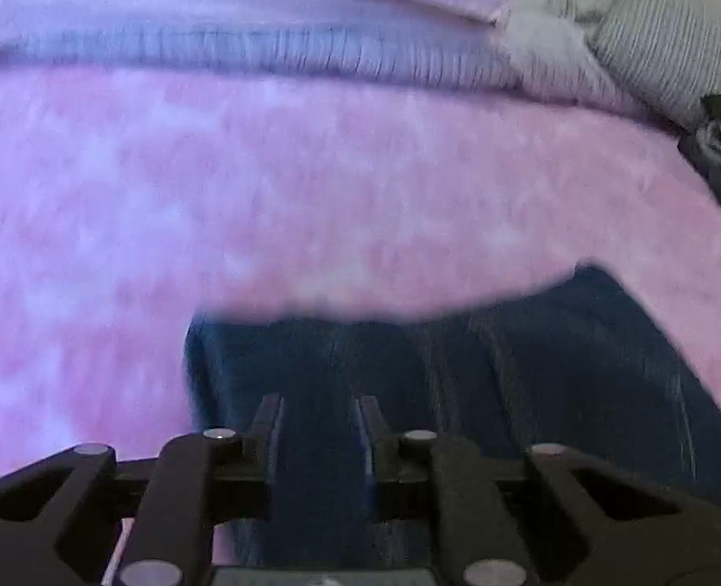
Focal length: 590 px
Query: Estimate the camera's range to the surface at column 141, row 419.
Result: approximately 10.9 in
Query: what's the real distance the spot at column 687, row 42 to the surface at column 308, row 585
Result: approximately 43.7 in
Query: Which is closer to the camera if you compare the spot at column 687, row 42 and the surface at column 393, row 292?
Result: the surface at column 393, row 292
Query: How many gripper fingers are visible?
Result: There are two gripper fingers visible.
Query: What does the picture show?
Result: A black gripper is held over a dark blue piece of fabric lying on a mottled pink surface, with ribbed fabric along the far edge.
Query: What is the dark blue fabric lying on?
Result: It is lying on a pink, mottled cloth surface.
